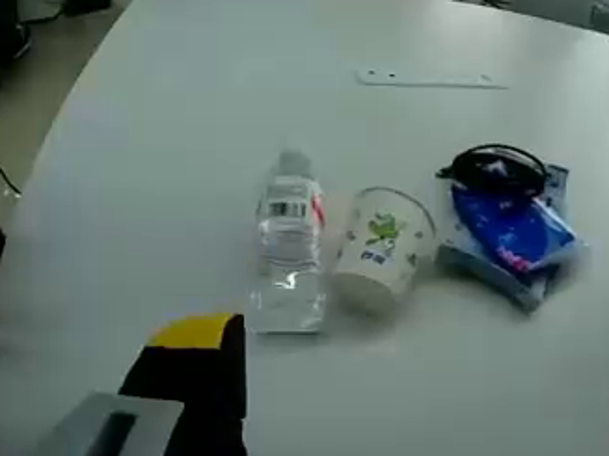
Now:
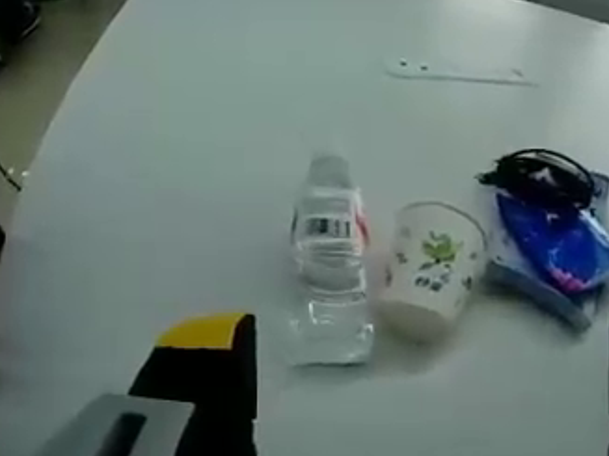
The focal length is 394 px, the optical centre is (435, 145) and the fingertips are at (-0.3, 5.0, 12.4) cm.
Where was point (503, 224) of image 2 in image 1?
[457, 212]
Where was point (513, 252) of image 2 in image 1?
[465, 236]
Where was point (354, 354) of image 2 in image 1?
[308, 322]
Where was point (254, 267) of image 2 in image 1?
[223, 249]
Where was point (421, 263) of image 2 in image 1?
[367, 239]
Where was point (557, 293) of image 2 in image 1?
[507, 273]
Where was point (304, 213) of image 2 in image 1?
[267, 199]
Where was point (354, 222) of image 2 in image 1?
[310, 205]
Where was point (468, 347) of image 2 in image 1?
[418, 320]
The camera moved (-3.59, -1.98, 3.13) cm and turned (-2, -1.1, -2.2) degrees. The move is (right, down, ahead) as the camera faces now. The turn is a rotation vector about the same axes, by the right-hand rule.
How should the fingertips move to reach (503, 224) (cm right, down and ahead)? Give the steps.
Same point in image 1: (457, 212)
Lens distortion: small
With the camera's turn undone = (457, 212) rotated by (2, 1.1, 2.2) degrees = (462, 199)
Disparity in x = 462 - 503 = -41 px
Pixels from centre = 462 - 435 = 27 px
Depth = (focal length × move right - pixels from centre × move ahead) / disparity = (394 × (-3.59) - 27 × 3.13) / (-41) = (-1414.46 - 84.51) / (-41) = -1498.97 / (-41) = 36.6 cm
Right of the camera ≈ 6.5 cm
Down from the camera ≈ 7.5 cm
Offset = (right, down, depth) - fingertips = (6.5, 7.5, 36.6) - (-0.3, 5.0, 12.4) = (6.8, 2.5, 24.2) cm
If I closed now, would that point be between the fingertips? no
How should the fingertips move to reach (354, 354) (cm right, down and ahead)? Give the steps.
Same point in image 1: (308, 322)
Lens distortion: too large to triangulate
Depth by eye ≈ 22.7 cm
Right of the camera ≈ -5.3 cm
Down from the camera ≈ 13.6 cm
Offset = (right, down, depth) - fingertips = (-5.3, 13.6, 22.7) - (-0.3, 5.0, 12.4) = (-5.0, 8.6, 10.3) cm
If I closed now, would that point be between the fingertips? no
